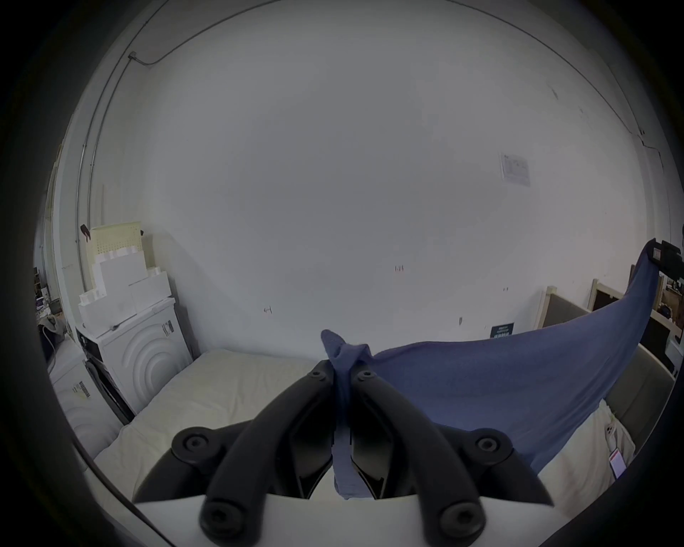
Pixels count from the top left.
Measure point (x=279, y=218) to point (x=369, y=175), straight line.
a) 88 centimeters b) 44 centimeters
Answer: b
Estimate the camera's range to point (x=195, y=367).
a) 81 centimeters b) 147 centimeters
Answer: a
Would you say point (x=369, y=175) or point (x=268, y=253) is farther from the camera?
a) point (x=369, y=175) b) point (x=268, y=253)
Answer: b
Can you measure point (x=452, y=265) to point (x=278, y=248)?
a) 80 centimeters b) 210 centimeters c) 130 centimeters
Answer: a
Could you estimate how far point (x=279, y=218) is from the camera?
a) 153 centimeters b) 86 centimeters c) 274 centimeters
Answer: b
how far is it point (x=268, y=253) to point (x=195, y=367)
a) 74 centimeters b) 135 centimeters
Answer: a
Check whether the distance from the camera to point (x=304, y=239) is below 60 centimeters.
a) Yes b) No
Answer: b
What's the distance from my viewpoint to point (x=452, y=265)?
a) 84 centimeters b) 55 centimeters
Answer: a
